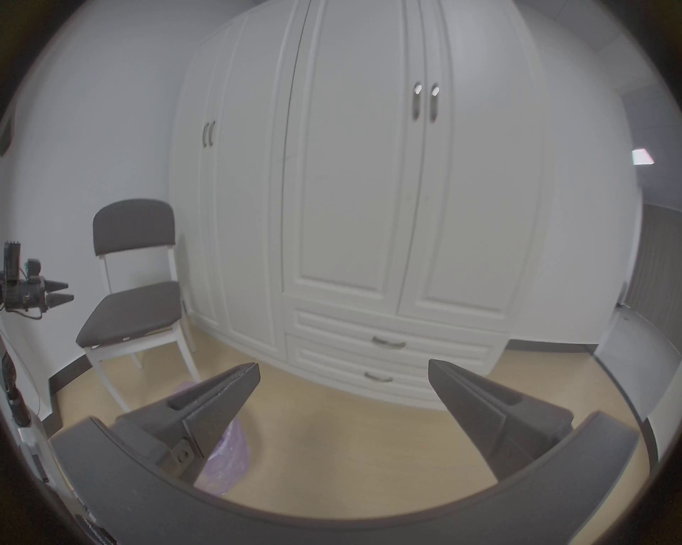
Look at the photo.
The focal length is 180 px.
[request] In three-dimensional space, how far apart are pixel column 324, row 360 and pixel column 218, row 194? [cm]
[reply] 79.0 cm
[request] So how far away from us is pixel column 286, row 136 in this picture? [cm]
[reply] 47.7 cm
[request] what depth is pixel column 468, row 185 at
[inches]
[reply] 15.1 in
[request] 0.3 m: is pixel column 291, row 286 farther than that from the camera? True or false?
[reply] true
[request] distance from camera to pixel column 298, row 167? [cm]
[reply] 49.9 cm
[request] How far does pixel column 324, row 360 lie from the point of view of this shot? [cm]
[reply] 70.0 cm
